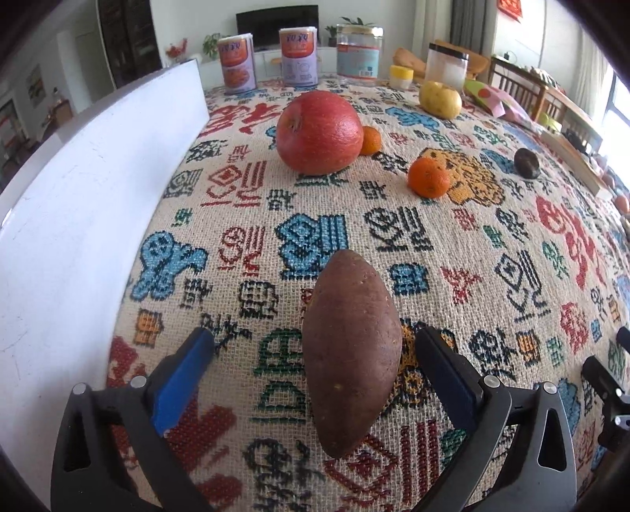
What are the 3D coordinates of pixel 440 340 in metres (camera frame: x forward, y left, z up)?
(0.090, -0.055, -0.034)

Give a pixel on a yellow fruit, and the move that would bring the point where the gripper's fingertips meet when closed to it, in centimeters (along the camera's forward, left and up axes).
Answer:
[440,99], offset (11.6, -17.8, 25.7)

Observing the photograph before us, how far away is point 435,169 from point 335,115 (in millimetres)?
80

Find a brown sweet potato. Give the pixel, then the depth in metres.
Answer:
(351, 355), 0.074 metres

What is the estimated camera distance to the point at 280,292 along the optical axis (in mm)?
125

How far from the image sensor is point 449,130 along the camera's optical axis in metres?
0.244

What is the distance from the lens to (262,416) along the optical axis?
9.0 cm

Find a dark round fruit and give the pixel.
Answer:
[527, 162]

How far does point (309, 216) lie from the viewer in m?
0.156

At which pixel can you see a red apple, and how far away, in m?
(319, 132), 0.139 m

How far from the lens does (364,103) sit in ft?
0.939

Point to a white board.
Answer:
(79,205)

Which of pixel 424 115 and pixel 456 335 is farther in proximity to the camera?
pixel 424 115

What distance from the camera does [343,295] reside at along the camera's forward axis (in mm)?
86

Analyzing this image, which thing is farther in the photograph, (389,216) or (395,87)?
(395,87)

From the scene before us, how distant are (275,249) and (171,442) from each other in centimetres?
12.3

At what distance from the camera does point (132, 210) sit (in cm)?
13.7

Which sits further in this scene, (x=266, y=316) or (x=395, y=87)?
(x=395, y=87)

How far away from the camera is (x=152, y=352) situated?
4.12 inches

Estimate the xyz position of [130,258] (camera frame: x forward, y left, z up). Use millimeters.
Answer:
(135, 126, 2)

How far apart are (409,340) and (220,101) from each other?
43.4 cm

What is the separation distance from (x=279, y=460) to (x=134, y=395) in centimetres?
6.5
